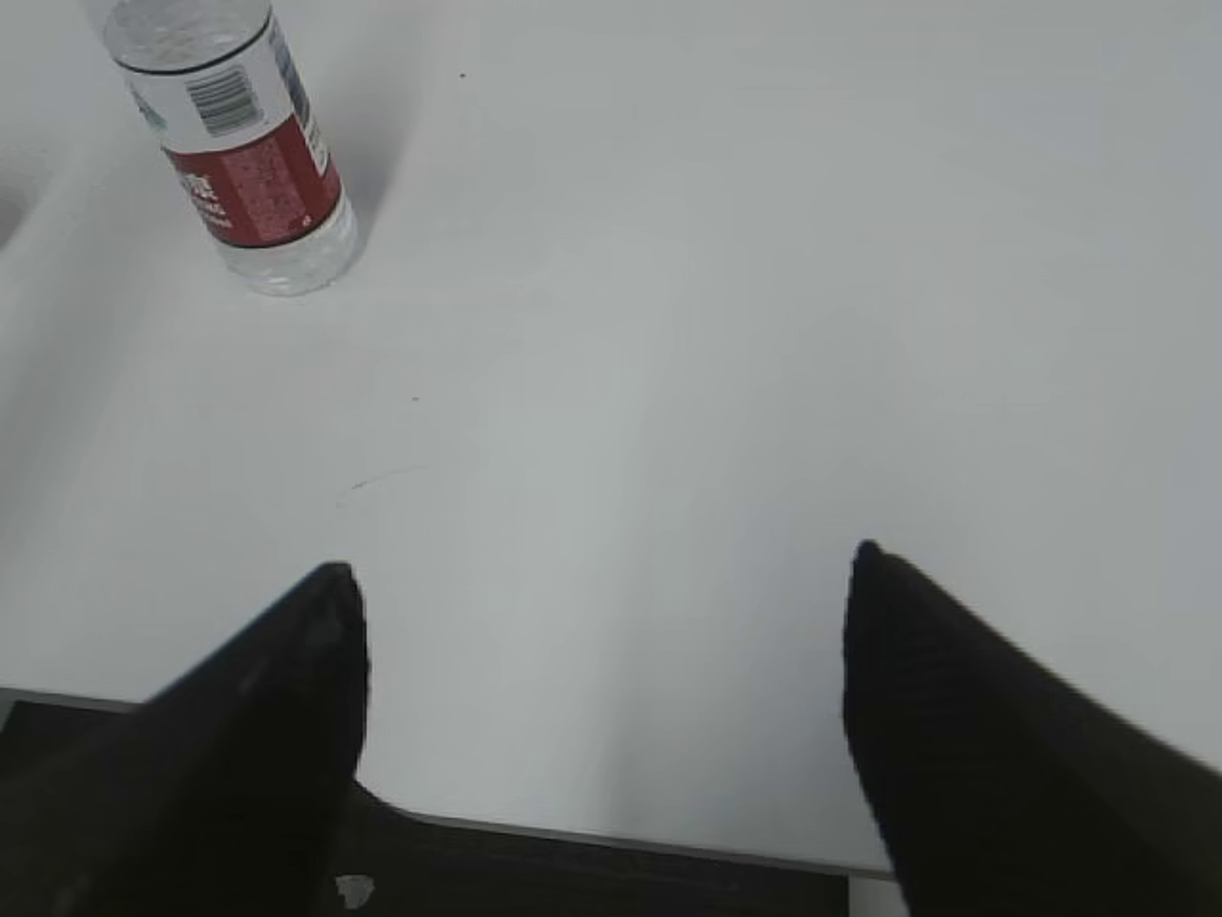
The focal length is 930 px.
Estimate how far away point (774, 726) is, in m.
0.32
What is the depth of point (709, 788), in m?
0.31
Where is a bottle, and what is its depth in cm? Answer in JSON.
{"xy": [239, 144], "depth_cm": 36.3}
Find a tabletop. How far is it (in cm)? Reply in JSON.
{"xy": [764, 251], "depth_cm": 43.9}
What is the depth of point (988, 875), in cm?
8.3
